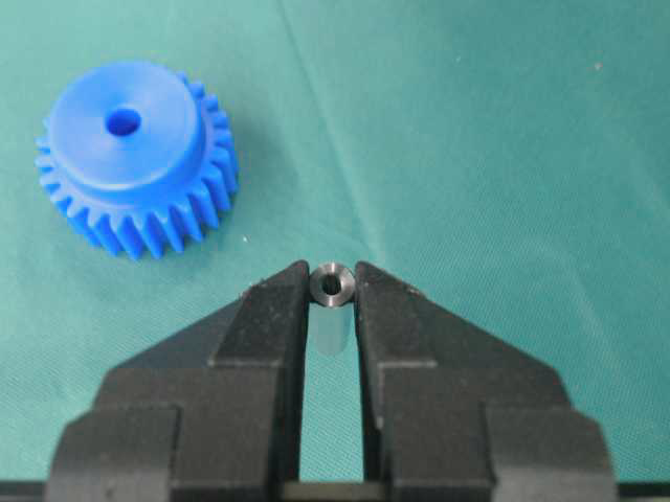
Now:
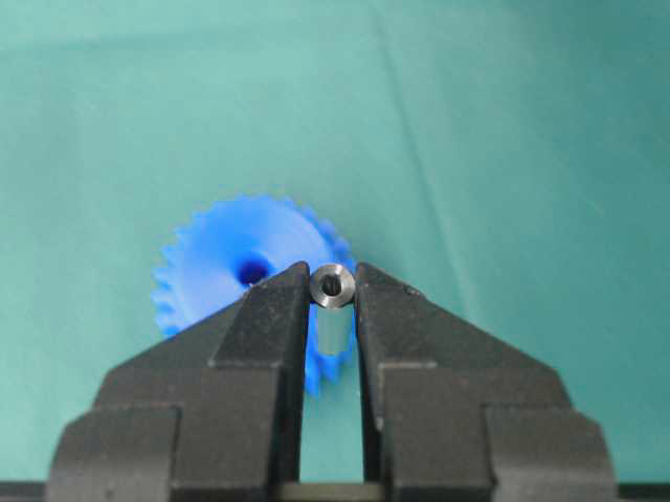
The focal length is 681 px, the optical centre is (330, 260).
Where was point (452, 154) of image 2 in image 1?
[325, 24]
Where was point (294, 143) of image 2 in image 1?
[174, 29]
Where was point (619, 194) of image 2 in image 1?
[481, 45]
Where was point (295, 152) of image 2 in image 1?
[175, 36]
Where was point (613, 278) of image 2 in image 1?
[479, 118]
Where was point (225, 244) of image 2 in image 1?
[99, 103]
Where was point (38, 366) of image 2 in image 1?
out of view
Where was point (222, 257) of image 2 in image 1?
[96, 114]
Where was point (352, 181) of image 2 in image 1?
[231, 57]
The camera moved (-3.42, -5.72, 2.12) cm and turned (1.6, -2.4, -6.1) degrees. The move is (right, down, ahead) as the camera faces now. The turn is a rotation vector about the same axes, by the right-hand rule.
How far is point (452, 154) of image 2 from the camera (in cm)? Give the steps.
Same point in image 1: (325, 24)
Lens distortion: small
Without the rotation = (325, 24) rotated by (-1.6, 2.4, 6.1) degrees = (377, 47)
Shift in y = 47 - 154 = -107 px
Pixels from centre = 47 - 260 = -213 px
Depth = (focal length * move down - pixels from centre * move ahead) / shift = (681 * (-5.72) - (-213) * 2.12) / (-107) = (-3895.32 - (-451.56)) / (-107) = -3443.76 / (-107) = 32.2 cm
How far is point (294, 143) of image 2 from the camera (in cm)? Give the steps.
Same point in image 1: (174, 29)
Lens distortion: small
Without the rotation = (174, 29) rotated by (-1.6, 2.4, 6.1) degrees = (229, 38)
Shift in y = 38 - 143 = -105 px
Pixels from centre = 38 - 260 = -222 px
Depth = (focal length * move down - pixels from centre * move ahead) / shift = (681 * (-5.72) - (-222) * 2.12) / (-105) = (-3895.32 - (-470.64)) / (-105) = -3424.68 / (-105) = 32.6 cm
